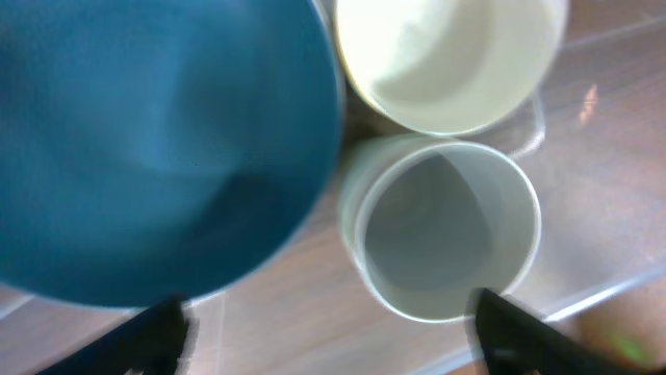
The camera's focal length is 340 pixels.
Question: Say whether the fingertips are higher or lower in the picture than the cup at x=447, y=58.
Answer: lower

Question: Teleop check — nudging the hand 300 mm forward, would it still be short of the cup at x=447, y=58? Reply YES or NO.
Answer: NO

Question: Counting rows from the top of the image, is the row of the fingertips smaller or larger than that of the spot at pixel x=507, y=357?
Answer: smaller

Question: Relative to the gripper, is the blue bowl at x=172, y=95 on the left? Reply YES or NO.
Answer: YES

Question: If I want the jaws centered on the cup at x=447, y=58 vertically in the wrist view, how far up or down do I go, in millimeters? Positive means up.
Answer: +52

